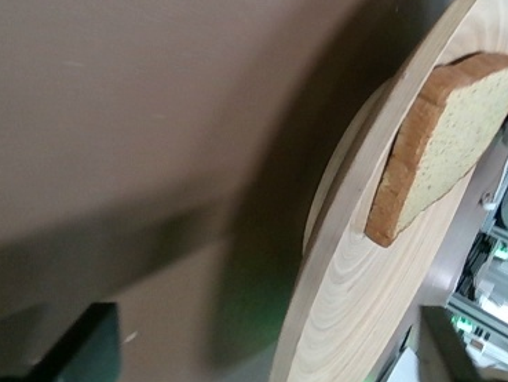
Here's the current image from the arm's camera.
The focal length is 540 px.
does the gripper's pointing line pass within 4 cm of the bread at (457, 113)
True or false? false
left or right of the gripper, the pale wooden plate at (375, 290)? right
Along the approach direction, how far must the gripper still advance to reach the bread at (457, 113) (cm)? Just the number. 8.7
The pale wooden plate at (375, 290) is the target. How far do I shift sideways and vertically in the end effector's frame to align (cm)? 6.0 to the right; 7.8 down
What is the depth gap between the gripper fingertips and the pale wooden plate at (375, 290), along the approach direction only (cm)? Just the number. 20.5
